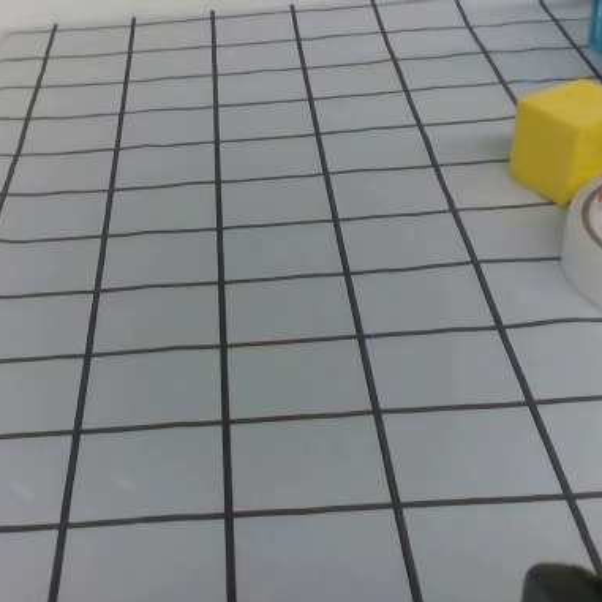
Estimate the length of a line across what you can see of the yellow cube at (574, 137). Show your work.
Actual size ≈ 5.4 cm
Opposite edges: (561, 204), (587, 81)
Apparent size = √((587 - 561)² + (204 - 81)²) = 126 px
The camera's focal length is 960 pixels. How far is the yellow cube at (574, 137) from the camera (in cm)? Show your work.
Depth = focal length × actual size / apparent size = 960 × 5.4 / 126 = 41.1 cm
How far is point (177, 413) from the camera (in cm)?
32.3
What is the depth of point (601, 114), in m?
0.388
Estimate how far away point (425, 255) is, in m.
0.388
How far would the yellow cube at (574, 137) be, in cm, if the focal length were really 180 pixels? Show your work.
Depth = focal length × actual size / apparent size = 180 × 5.4 / 126 = 7.7 cm
